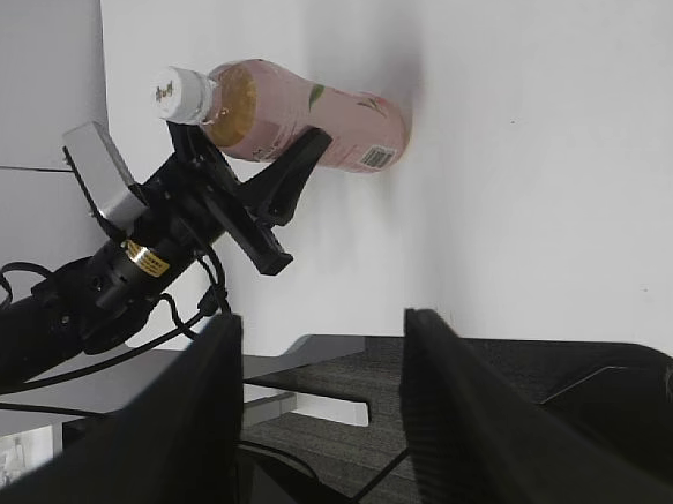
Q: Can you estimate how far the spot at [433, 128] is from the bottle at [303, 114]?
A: around 13 centimeters
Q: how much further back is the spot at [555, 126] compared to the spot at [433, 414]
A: around 28 centimeters
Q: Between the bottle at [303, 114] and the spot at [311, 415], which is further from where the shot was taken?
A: the spot at [311, 415]
